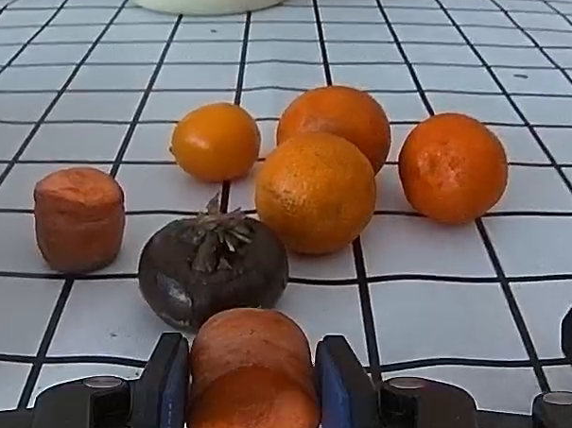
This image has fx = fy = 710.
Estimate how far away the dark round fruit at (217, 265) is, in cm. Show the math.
Actual size ≈ 4.2 cm
Edges: (141, 290), (282, 244)
Size in the image = √((282 - 141)² + (290 - 244)²) = 148 px
Distance = focal length · actual size / size in the image = 710 · 4.2 / 148 = 20.1 cm
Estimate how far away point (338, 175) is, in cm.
21.9
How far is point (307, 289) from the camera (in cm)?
21.8
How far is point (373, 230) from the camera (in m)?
0.25
